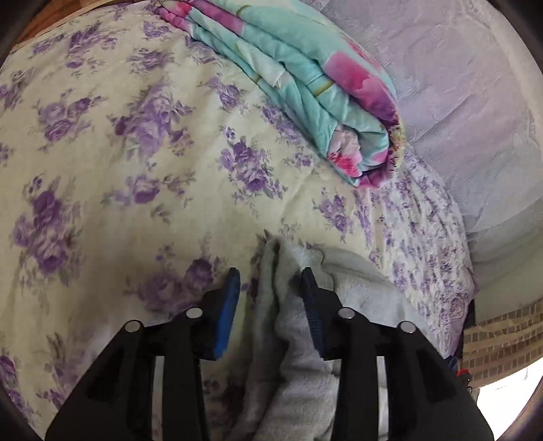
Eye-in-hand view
Let me know the depth of the point at column 229, row 246. Measure in millimetres.
~121 millimetres
Would you say the point at column 308, row 245 lies more than 400 millimetres from where the camera is? Write 1 for yes and 0 for no.
0
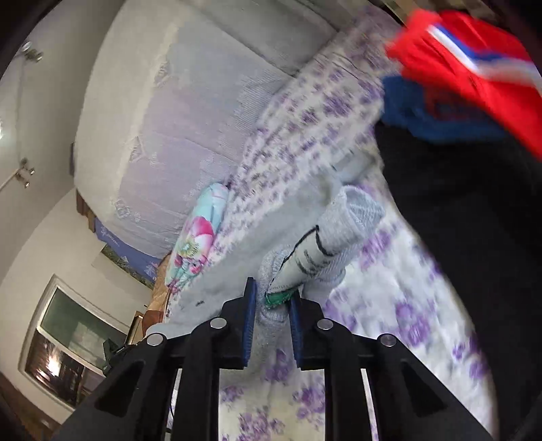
Let me know the depth of the point at column 387, row 328. Measure in millimetres.
~135 millimetres
Would you say the point at column 142, row 268 lies more than 780 millimetres from where the camera is? Write 1 for yes and 0 for no.
1
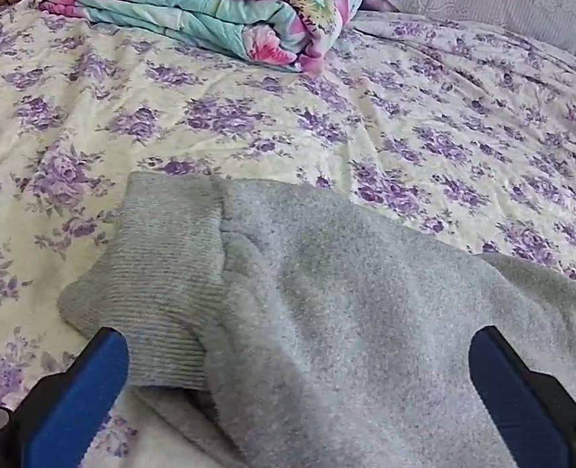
Let me know the depth of the point at column 519, row 299. Measure in millimetres.
~238 millimetres
Would you say the point at column 325, row 462 lies more than 60 millimetres from where the camera is? Write 1 for yes and 0 for no.
1
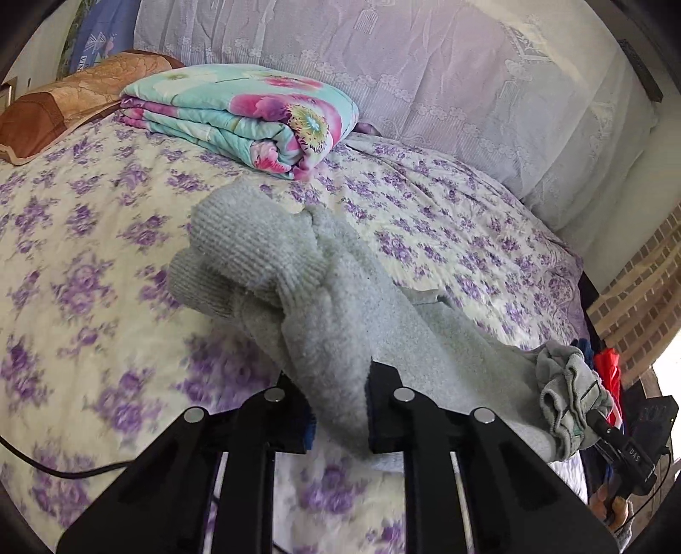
Let me know the depth of the point at column 497, row 184. Measure in millimetres.
~645 millimetres
Would you say the point at column 214, row 217 lies more than 50 millimetres from where the camera is? Write 1 for yes and 0 for no.
1
